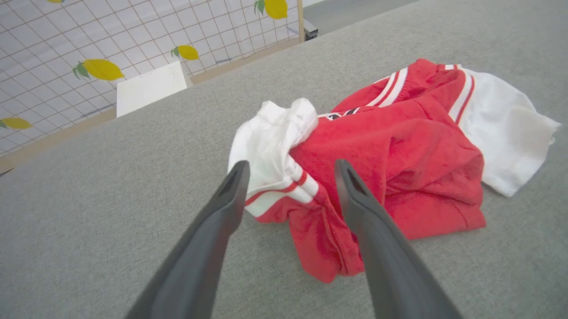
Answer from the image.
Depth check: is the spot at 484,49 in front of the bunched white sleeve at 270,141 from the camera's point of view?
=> No
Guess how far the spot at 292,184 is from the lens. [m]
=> ~0.117 m
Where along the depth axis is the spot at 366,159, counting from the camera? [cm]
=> ~12.8 cm
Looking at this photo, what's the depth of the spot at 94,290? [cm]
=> ~17.6 cm
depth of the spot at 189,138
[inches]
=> ~9.9 in
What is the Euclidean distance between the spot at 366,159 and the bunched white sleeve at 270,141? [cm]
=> ~5.9 cm
